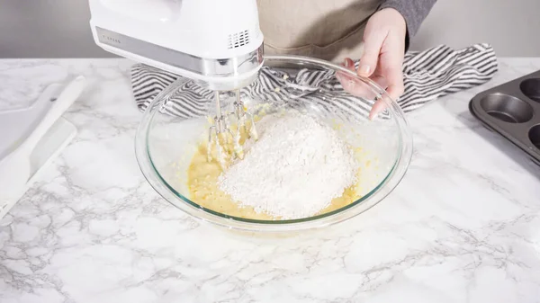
the glass mixing bowl seen at [278, 93] or the white flour pile seen at [291, 168] farther away: the glass mixing bowl
the yellow batter seen at [223, 200] measured length: 0.177 metres
true width of the white flour pile seen at [291, 168]: 0.141 metres
camera-to-yellow batter seen at [223, 200] distance: 0.779 metres
length of the glass mixing bowl seen at [278, 93]: 0.303 metres
